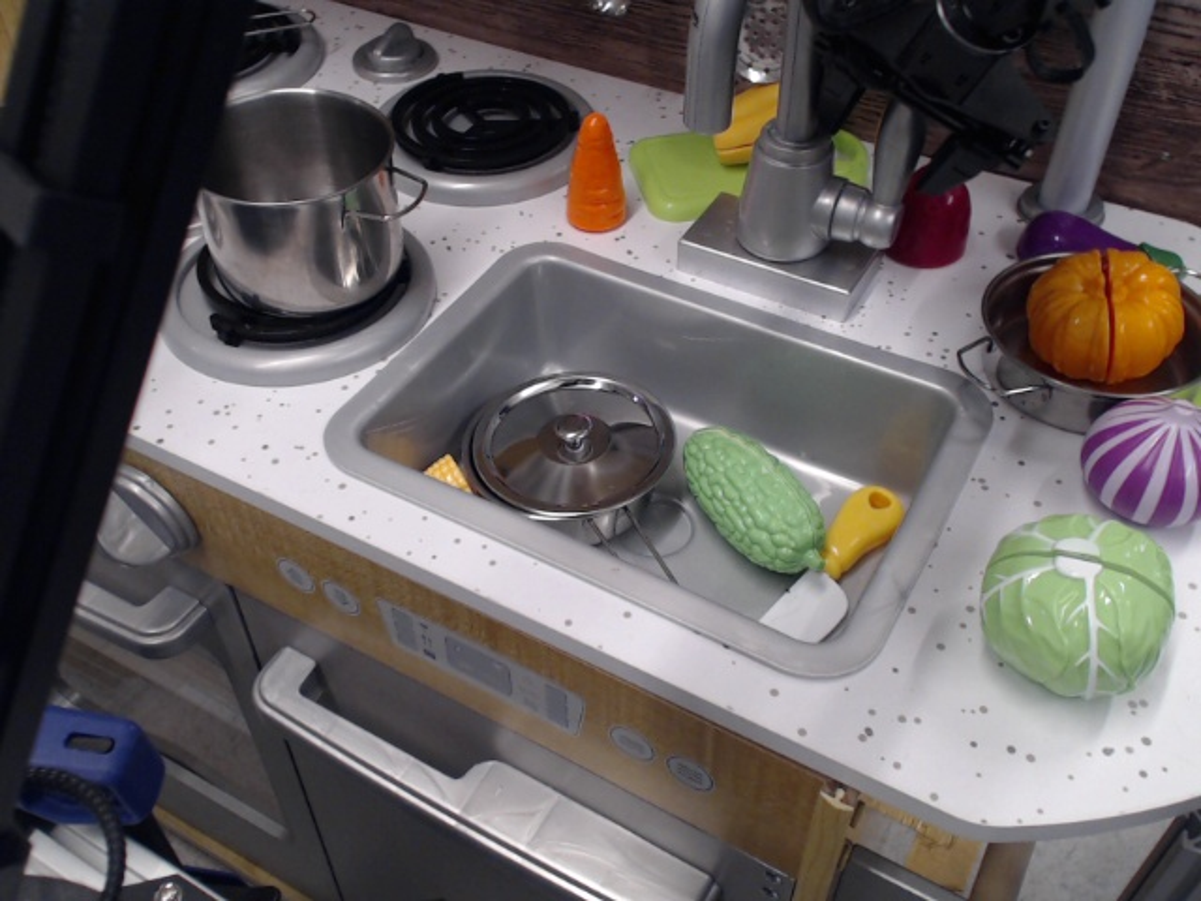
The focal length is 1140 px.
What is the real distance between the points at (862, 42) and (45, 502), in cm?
39.2
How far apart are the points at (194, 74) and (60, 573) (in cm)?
8.4
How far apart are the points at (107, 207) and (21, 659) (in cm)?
7.9
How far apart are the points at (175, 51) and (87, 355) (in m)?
0.046
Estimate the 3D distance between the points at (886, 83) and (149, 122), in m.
0.396
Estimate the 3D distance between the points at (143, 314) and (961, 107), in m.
0.384
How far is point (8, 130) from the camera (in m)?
0.163
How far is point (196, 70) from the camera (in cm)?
16.0
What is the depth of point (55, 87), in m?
0.156
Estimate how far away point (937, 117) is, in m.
0.492
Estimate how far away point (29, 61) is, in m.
0.159
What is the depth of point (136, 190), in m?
0.162
